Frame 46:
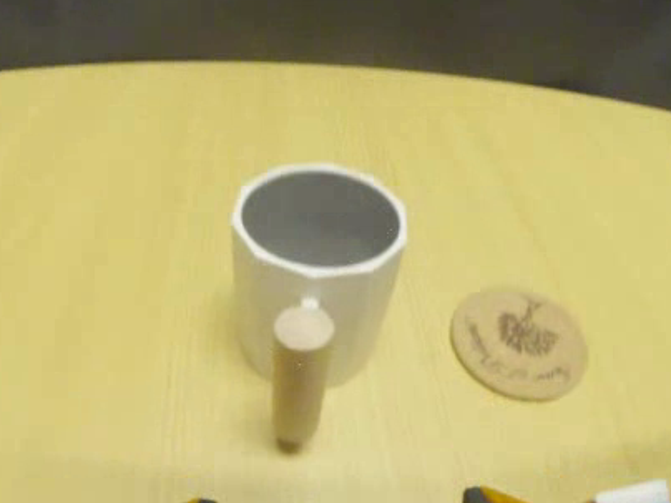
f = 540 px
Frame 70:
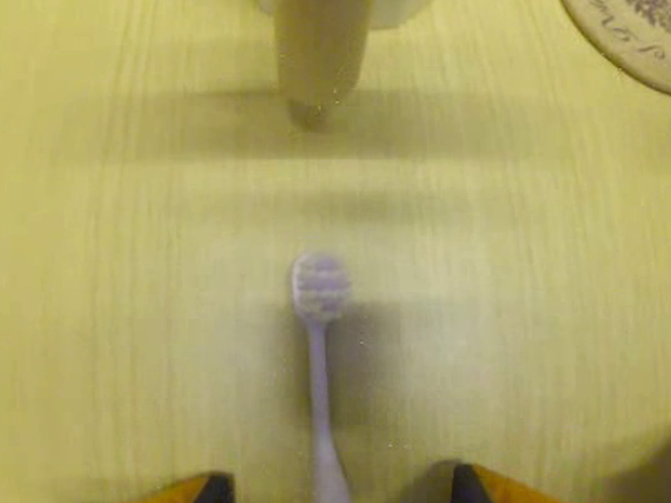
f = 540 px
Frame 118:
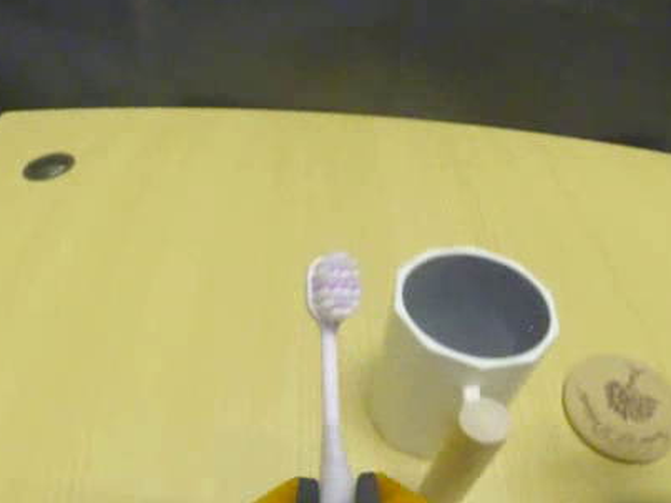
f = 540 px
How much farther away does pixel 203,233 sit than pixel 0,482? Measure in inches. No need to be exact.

8

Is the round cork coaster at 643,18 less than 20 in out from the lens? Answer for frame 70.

Yep.

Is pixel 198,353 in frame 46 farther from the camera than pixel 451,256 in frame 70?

Yep.

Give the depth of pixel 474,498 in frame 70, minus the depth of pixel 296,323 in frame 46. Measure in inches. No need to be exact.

-3

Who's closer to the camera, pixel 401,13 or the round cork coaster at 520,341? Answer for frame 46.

round cork coaster at 520,341

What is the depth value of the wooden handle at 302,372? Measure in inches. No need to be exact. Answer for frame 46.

8

